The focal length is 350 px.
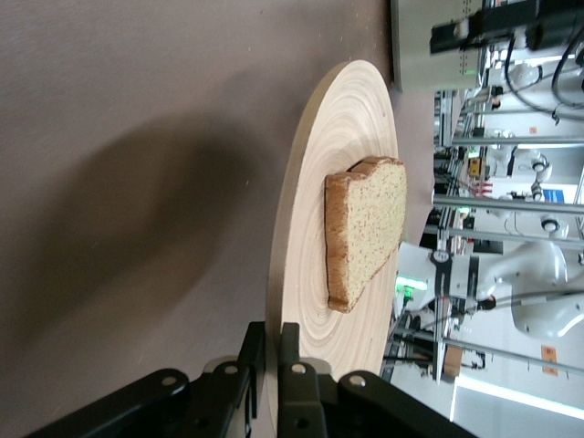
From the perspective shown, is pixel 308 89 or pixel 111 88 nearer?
pixel 111 88

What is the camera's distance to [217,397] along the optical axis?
0.320 feet

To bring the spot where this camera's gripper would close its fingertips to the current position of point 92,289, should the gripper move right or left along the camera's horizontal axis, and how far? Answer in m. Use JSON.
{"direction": "left", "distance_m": 0.113}

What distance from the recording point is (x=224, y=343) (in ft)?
1.09

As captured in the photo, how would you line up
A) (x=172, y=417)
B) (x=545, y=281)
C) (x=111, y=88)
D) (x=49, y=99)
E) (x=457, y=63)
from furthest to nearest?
1. (x=545, y=281)
2. (x=457, y=63)
3. (x=111, y=88)
4. (x=49, y=99)
5. (x=172, y=417)

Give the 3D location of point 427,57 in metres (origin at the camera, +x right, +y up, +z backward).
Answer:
(0.271, 0.338, -0.718)

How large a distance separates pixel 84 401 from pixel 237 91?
10.23 inches

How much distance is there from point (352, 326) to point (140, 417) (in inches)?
10.25

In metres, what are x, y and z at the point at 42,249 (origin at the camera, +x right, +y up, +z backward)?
(-0.135, -0.014, -0.187)

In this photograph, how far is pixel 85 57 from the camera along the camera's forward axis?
0.20 meters

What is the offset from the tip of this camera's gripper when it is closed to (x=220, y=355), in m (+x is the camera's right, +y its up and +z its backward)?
(-0.060, -0.062, -0.166)

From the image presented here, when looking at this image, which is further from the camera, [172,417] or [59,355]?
[59,355]

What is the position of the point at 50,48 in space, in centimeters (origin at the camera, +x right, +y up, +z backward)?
(-12.6, 9.0, -18.1)

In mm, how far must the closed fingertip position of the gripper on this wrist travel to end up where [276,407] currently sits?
22

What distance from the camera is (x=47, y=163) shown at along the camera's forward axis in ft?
0.61

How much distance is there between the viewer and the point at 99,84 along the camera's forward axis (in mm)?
206

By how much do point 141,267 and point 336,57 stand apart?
1.331ft

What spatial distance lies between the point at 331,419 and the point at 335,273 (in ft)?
0.56

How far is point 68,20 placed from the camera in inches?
7.40

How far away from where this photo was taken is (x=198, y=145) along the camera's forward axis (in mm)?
280

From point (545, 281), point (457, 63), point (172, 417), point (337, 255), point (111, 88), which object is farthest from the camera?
point (545, 281)

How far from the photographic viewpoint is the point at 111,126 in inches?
8.46

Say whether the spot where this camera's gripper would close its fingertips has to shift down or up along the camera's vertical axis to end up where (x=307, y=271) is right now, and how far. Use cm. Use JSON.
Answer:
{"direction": "up", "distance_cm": 2.8}

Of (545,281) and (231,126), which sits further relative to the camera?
(545,281)

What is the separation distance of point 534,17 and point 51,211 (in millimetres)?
560

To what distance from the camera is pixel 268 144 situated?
36.8 centimetres

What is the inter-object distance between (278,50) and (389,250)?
23.6cm
